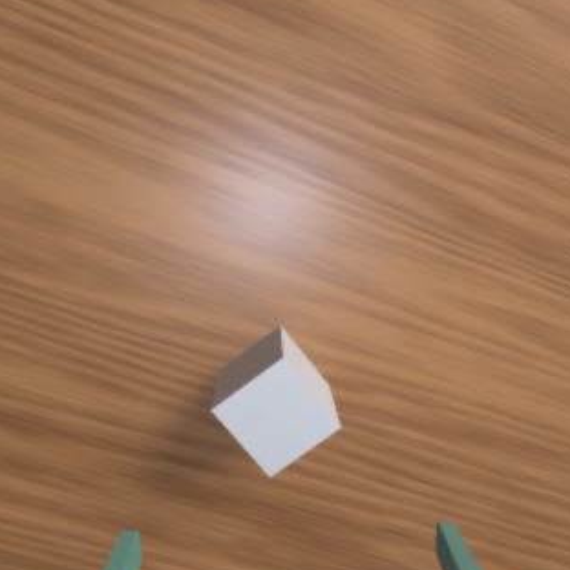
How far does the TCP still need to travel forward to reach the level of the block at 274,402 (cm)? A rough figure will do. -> 6 cm
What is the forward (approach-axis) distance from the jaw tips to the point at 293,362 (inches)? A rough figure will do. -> 3 in
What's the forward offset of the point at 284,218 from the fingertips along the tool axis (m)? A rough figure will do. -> 0.10 m
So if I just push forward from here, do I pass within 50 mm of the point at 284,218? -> nope
